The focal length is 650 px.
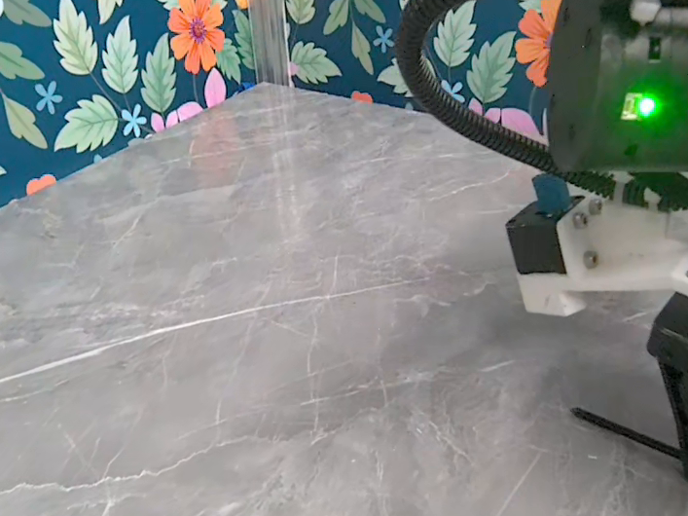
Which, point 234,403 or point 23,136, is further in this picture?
point 23,136

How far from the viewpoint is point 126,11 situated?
674mm

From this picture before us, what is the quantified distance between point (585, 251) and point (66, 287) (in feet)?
1.200

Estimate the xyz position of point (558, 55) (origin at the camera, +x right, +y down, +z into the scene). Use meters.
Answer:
(0.066, -0.058, 0.204)

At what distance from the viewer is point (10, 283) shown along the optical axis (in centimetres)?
48.7

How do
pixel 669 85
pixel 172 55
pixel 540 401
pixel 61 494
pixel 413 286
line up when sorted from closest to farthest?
pixel 669 85 < pixel 61 494 < pixel 540 401 < pixel 413 286 < pixel 172 55

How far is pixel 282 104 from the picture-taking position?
77.8 centimetres

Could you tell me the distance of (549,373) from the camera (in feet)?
1.220

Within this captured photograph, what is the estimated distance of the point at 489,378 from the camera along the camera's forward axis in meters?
0.373

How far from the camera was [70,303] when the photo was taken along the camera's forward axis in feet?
1.514

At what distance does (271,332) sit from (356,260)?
0.311 feet

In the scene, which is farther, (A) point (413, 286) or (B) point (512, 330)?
(A) point (413, 286)

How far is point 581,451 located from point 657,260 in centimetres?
11.5

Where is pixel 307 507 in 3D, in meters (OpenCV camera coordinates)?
(-0.017, 0.112, 0.305)

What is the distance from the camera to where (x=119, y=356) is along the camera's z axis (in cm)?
40.9

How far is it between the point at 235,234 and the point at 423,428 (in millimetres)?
247

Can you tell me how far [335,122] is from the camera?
722 millimetres

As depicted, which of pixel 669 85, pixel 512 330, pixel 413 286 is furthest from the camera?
pixel 413 286

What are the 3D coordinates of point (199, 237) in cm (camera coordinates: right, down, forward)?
(-11.6, -1.4, 52.7)

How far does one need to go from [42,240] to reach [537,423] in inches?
16.22

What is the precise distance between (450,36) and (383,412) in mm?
445

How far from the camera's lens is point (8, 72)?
0.594 meters

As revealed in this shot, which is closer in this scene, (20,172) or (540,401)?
(540,401)
